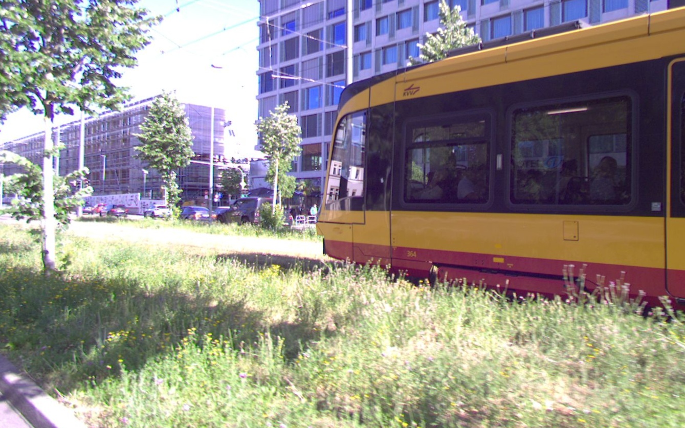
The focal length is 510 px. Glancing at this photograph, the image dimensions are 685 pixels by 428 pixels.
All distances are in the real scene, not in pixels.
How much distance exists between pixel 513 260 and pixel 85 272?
753 cm

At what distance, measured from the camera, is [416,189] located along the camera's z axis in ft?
23.8

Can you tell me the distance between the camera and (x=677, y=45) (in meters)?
4.74

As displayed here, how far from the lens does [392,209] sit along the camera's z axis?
7.45 m

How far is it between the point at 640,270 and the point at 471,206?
2116 mm

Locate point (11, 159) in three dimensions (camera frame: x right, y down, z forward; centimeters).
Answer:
(-502, -82, 834)

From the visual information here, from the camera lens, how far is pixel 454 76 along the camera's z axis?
22.0 feet

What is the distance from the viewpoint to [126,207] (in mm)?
81084

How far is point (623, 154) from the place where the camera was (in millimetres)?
5434

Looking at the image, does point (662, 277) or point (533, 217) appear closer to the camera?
point (662, 277)

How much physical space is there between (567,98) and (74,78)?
794 centimetres

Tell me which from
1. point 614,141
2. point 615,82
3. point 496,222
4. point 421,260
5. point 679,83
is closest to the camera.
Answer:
point 679,83

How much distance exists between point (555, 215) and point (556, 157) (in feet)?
2.12

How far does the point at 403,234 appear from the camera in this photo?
287 inches

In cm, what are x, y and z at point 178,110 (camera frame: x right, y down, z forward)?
(-965, -602, 3127)

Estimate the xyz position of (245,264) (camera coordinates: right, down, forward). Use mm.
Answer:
(-2040, 1038, 11334)

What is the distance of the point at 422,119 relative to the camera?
7.07 metres

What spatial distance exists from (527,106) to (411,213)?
2156 mm

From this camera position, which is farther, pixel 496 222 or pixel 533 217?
pixel 496 222

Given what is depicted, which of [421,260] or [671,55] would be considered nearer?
[671,55]

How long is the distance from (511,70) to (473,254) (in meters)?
2.30

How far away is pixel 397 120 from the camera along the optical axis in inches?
291

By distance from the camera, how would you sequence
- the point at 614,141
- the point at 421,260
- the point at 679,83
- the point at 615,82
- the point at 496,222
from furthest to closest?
the point at 421,260 > the point at 496,222 > the point at 614,141 > the point at 615,82 > the point at 679,83
